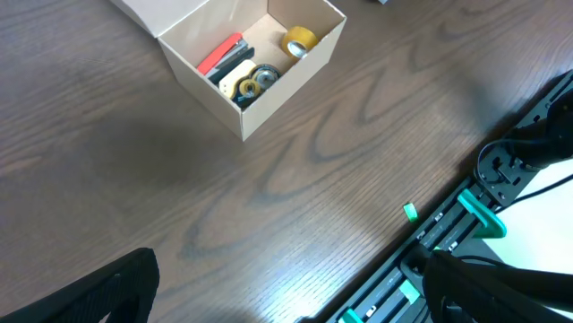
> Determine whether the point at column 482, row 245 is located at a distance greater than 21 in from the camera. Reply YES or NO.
NO
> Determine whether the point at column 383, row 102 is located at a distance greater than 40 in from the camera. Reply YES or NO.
NO
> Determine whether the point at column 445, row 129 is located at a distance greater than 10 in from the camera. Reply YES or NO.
YES
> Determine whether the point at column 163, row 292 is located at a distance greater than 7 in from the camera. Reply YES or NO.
YES
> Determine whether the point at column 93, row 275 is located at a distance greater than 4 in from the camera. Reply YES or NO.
NO
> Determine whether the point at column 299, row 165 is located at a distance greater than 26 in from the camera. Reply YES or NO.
NO
